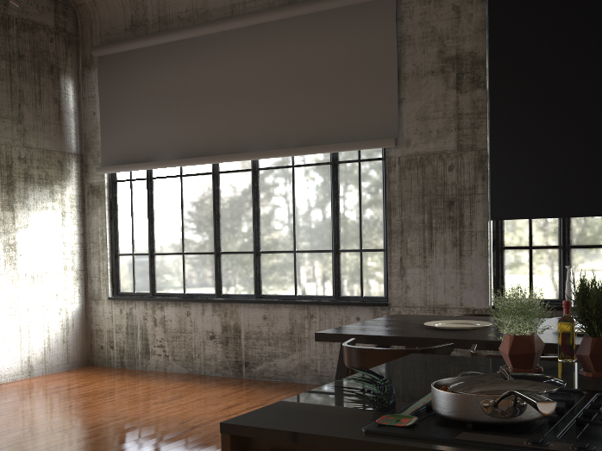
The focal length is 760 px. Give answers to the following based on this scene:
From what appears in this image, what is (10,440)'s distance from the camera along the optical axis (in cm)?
662

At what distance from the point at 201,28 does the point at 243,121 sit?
1.31 m

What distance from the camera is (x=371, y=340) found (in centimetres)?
562

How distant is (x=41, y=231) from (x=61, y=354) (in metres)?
1.73

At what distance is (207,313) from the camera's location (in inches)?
388

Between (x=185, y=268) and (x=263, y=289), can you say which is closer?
(x=263, y=289)

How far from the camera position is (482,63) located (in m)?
8.13

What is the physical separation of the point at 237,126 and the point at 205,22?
1365 millimetres

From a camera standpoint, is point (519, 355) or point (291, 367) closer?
point (519, 355)

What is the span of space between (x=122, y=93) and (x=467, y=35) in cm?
481

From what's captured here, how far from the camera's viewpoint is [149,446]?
6.34m

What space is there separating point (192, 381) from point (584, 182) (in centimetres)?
509

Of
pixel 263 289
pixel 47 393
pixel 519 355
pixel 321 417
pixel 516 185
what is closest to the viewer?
pixel 321 417

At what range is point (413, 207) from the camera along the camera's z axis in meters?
8.48

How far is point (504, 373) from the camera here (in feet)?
5.79

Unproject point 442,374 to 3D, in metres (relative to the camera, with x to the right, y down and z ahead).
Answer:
(0.44, 0.47, 2.39)

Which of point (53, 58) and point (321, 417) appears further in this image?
point (53, 58)

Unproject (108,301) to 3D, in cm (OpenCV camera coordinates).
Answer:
(-273, 108, 1072)

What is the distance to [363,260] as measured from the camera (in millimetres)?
8883

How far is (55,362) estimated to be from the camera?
10.3 metres

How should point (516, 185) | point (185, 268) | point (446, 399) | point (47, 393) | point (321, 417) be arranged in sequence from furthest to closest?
point (185, 268)
point (47, 393)
point (516, 185)
point (321, 417)
point (446, 399)

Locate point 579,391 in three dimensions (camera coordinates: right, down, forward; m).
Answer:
(0.75, 0.45, 2.06)

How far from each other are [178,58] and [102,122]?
1.56m
